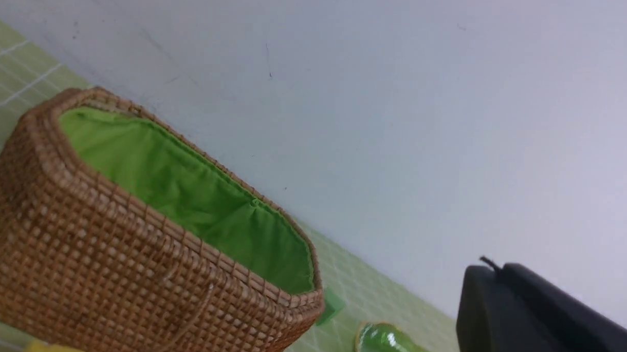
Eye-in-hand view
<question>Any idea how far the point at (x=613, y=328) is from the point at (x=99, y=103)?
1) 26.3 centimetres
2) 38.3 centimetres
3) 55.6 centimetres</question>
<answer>2</answer>
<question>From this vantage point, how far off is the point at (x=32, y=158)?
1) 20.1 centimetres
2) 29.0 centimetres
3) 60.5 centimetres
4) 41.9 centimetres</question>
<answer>2</answer>
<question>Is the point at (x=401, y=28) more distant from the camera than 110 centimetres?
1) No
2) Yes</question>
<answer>1</answer>
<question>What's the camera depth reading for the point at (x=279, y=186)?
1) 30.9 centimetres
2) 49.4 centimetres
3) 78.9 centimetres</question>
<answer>3</answer>
